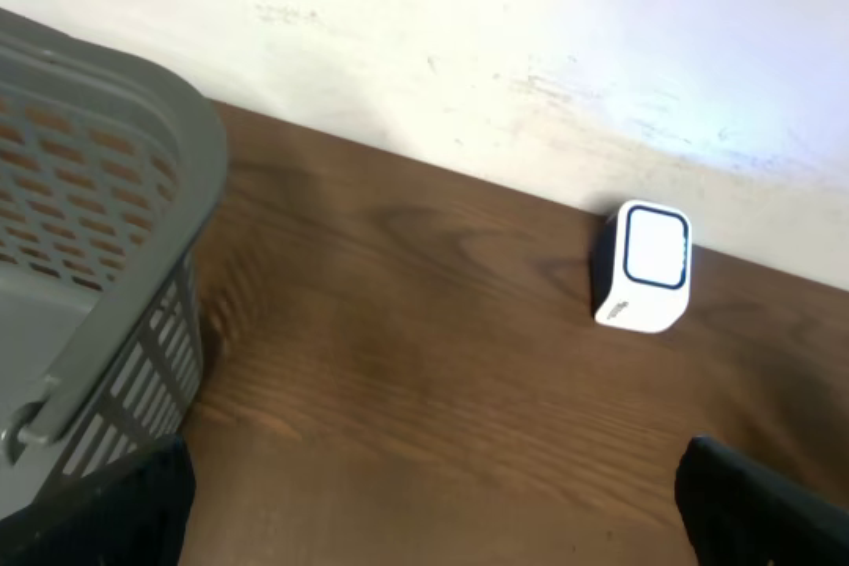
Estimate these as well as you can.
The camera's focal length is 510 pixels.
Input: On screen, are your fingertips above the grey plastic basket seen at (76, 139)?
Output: No.
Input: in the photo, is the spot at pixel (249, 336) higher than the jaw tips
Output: Yes.
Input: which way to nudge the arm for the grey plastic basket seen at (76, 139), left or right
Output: Left, as far as I can tell.
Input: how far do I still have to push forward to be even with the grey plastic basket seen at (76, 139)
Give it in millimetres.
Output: It's 240 mm.
